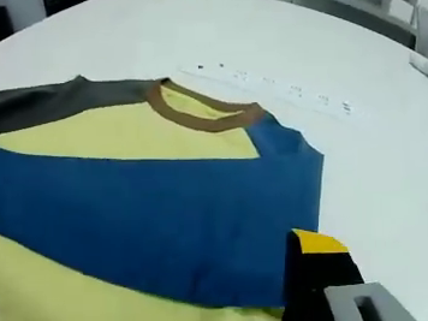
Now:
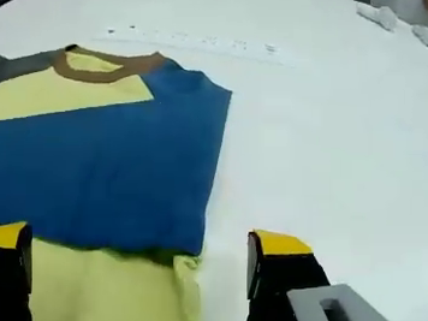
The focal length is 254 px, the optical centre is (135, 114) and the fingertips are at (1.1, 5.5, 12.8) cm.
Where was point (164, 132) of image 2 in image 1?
[273, 196]
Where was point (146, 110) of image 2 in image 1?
[253, 169]
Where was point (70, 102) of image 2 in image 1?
[174, 149]
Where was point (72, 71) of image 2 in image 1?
[172, 111]
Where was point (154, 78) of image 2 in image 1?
[258, 133]
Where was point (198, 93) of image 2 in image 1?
[298, 155]
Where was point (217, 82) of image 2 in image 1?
[311, 144]
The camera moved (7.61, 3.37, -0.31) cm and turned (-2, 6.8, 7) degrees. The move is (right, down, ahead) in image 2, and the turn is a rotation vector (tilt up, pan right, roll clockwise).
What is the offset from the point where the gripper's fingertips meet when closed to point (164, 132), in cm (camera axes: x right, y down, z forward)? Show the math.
Same point in image 1: (273, 196)
Lens distortion: too large to triangulate
Depth: about 19.9 cm
Right of the camera = (x - centre x) * depth / focal length = (164 - 135) * 19.9 / 254 = 2.3 cm
Down from the camera = (y - centre y) * depth / focal length = (132 - 114) * 19.9 / 254 = 1.4 cm
From the fingertips = (right, down, depth) - fingertips = (2.3, 1.4, 19.9) - (1.1, 5.5, 12.8) = (1.2, -4.1, 7.1) cm
Would the fingertips close on that exact spot? no
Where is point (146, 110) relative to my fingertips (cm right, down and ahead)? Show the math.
Same point in image 1: (253, 169)
Lens distortion: too large to triangulate
Depth: about 22.2 cm
Right of the camera = (x - centre x) * depth / focal length = (146 - 135) * 22.2 / 254 = 1.0 cm
Down from the camera = (y - centre y) * depth / focal length = (110 - 114) * 22.2 / 254 = -0.3 cm
From the fingertips = (right, down, depth) - fingertips = (1.0, -0.3, 22.2) - (1.1, 5.5, 12.8) = (-0.1, -5.8, 9.4) cm
Would the fingertips close on that exact spot? no
